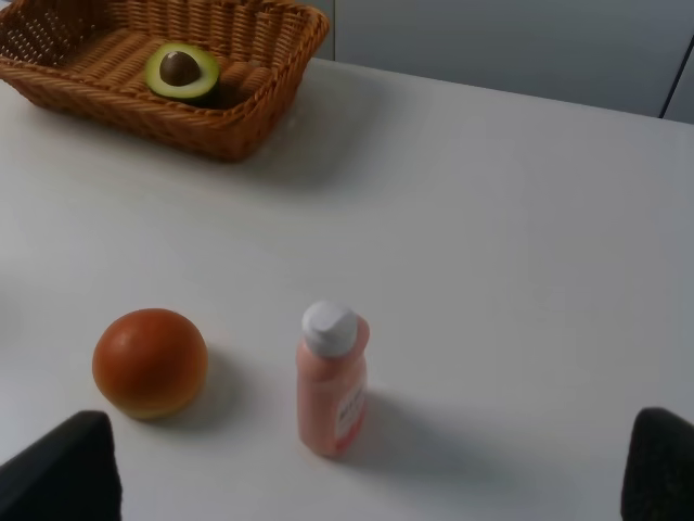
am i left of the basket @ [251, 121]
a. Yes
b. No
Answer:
b. No
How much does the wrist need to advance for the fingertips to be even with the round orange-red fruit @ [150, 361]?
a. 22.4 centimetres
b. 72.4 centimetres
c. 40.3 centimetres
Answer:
a. 22.4 centimetres
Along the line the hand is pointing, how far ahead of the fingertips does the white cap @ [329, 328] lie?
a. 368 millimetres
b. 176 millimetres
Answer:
b. 176 millimetres
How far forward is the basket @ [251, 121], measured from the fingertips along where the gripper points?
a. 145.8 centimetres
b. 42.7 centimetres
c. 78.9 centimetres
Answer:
b. 42.7 centimetres
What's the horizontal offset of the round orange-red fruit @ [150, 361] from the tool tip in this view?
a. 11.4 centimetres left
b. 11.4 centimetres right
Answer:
a. 11.4 centimetres left
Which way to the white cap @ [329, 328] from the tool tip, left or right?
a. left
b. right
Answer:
a. left
